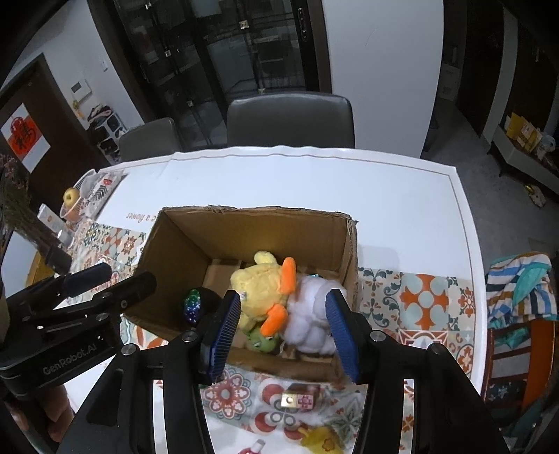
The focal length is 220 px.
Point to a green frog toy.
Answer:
(260, 342)

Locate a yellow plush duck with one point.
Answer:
(262, 283)

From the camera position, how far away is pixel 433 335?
21.0 centimetres

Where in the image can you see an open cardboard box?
[182, 251]

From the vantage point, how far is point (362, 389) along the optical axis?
216mm

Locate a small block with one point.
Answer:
(292, 400)

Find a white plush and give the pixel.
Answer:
(307, 314)

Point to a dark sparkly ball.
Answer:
(193, 305)

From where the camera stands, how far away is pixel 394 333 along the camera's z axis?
235 millimetres

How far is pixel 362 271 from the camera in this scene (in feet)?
0.977
